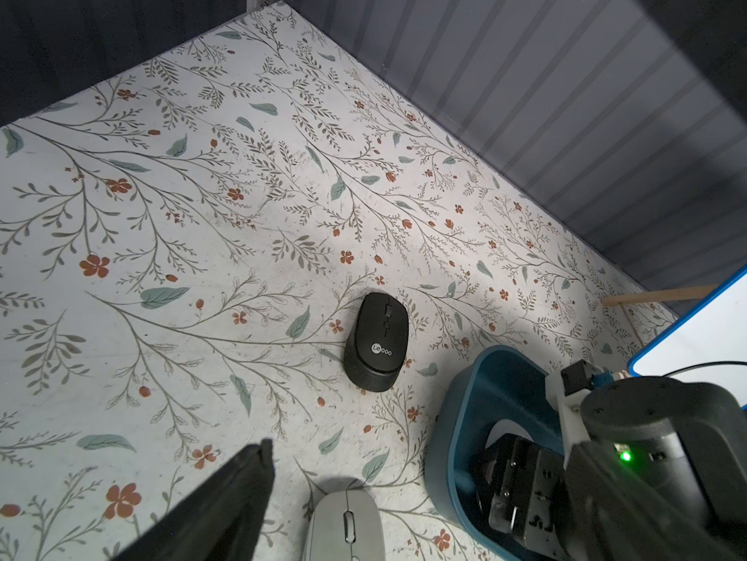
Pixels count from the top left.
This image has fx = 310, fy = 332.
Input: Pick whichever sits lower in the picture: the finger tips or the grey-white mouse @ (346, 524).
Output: the grey-white mouse @ (346, 524)
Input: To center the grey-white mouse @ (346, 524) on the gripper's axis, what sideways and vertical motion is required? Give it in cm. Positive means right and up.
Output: [-5.1, -16.7]
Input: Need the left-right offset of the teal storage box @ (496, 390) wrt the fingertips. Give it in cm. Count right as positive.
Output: 9.6
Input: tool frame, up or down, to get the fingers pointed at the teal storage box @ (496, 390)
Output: down
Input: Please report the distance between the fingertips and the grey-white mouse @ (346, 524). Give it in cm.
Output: 18.8
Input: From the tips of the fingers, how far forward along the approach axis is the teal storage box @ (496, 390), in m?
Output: 0.219
